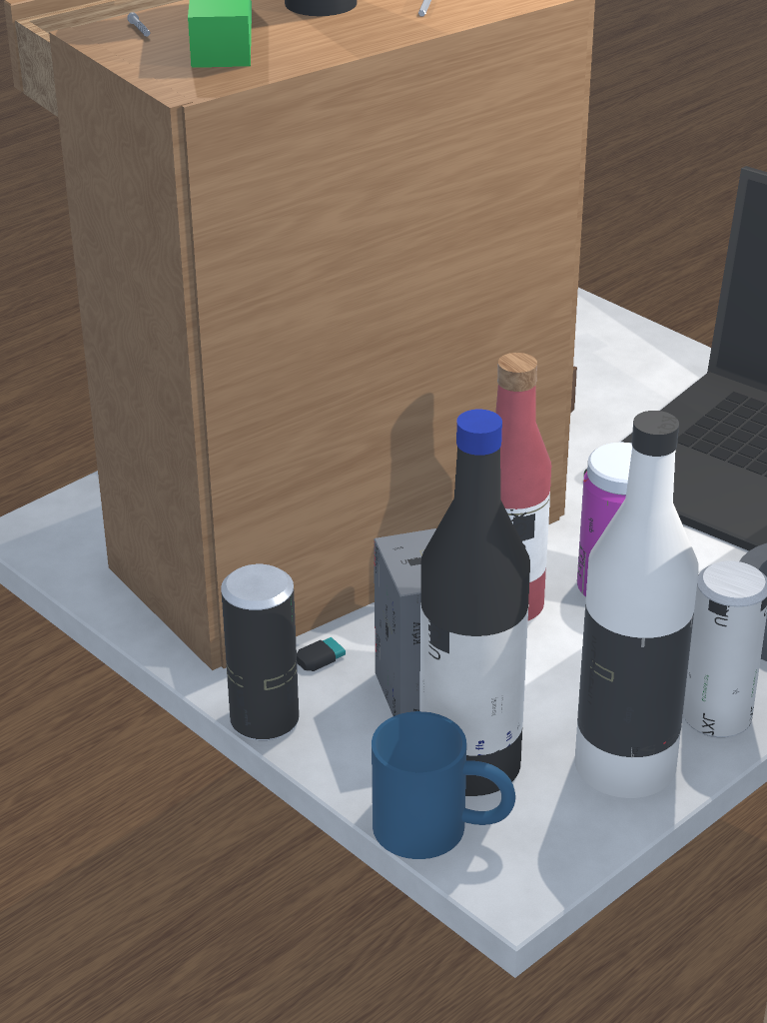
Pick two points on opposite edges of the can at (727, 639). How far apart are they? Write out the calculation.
Actual size ≈ 13.9 cm
Opposite edges: (716, 737), (736, 561)
Apparent size = √((736 - 716)² + (737 - 561)²) = 177 px
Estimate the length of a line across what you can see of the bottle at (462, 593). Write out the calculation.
Actual size ≈ 7.5 cm
Opposite edges: (421, 592), (529, 597)
Apparent size = √((529 - 421)² + (597 - 592)²) = 108 px
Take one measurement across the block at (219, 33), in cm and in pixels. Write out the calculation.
Actual size ≈ 4.2 cm
Opposite edges: (189, 33), (251, 33)
Apparent size = 251 - 189 = 62 px
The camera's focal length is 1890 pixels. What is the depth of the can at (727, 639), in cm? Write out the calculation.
Depth = focal length × actual size / apparent size = 1890 × 13.9 / 177 = 148.4 cm
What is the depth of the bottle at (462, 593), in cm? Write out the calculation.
Depth = focal length × actual size / apparent size = 1890 × 7.5 / 108 = 131.2 cm
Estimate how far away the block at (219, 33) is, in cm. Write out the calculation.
Depth = focal length × actual size / apparent size = 1890 × 4.2 / 62 = 128.0 cm
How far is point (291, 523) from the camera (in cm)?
148.0
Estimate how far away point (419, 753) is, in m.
1.365
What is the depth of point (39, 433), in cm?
332.7
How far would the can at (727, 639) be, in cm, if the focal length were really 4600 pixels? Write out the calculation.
Depth = focal length × actual size / apparent size = 4600 × 13.9 / 177 = 361.2 cm
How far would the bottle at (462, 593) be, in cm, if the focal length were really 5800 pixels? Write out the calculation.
Depth = focal length × actual size / apparent size = 5800 × 7.5 / 108 = 402.8 cm
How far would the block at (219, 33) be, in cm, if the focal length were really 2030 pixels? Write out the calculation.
Depth = focal length × actual size / apparent size = 2030 × 4.2 / 62 = 137.5 cm
